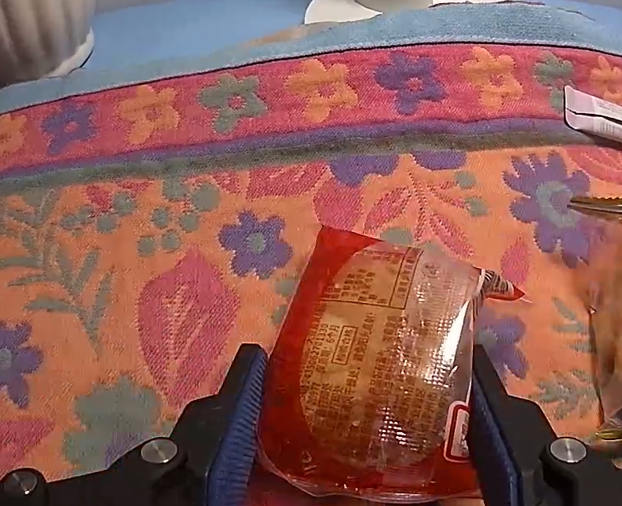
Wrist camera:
Does pixel (494, 440) lie beyond 56 millimeters of the camera? -> yep
distance from camera to pixel (409, 38)? I need it in millimeters. -> approximately 198 millimeters
What's the depth to pixel (42, 212)? I need it in millimeters. -> approximately 174 millimeters
Pick the farther one: pixel (111, 501) or pixel (503, 67). -> pixel (503, 67)
Between pixel (494, 440) and pixel (111, 501), how far is it? I need it in millimeters. -> approximately 69 millimeters
Give an estimate of the distance between pixel (42, 212) and pixel (409, 38). I need it in millimeters. -> approximately 174 millimeters
